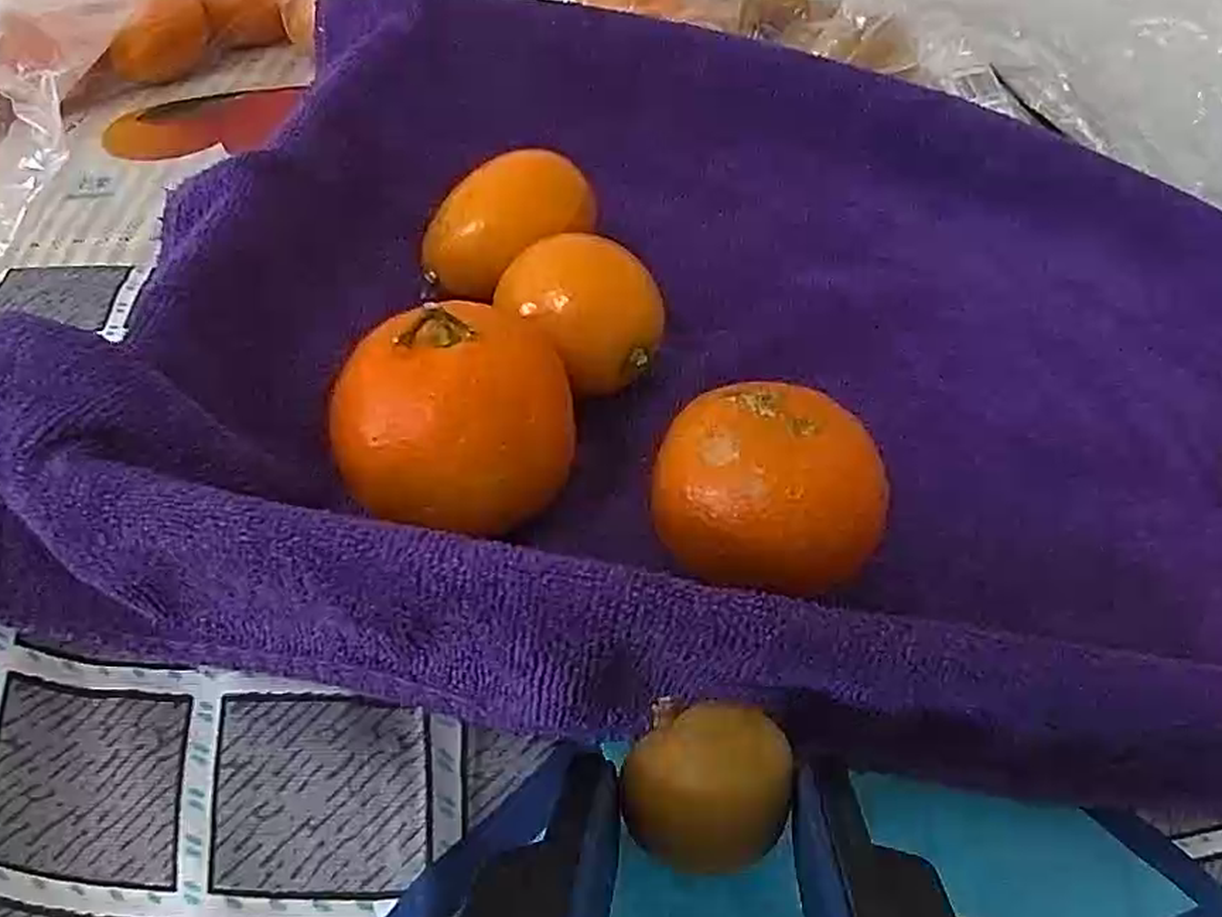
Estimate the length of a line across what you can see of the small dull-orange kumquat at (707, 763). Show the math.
Actual span ≈ 2.5 cm
Opposite edges: (707, 702), (707, 875)
Span in the image = 875 - 702 = 173 px
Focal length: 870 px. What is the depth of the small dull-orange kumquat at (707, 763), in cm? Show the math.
Depth = focal length × actual span / span in the image = 870 × 2.5 / 173 = 12.6 cm
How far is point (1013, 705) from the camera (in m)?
0.128
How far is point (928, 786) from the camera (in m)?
0.149
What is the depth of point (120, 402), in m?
0.109
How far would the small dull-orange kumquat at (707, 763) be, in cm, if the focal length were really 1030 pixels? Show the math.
Depth = focal length × actual span / span in the image = 1030 × 2.5 / 173 = 14.9 cm
